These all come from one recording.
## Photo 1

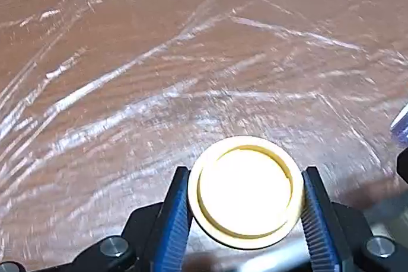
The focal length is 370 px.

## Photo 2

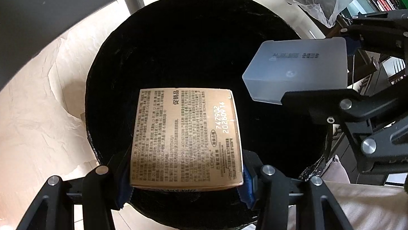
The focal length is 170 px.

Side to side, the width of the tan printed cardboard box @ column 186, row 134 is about 5.2 centimeters.
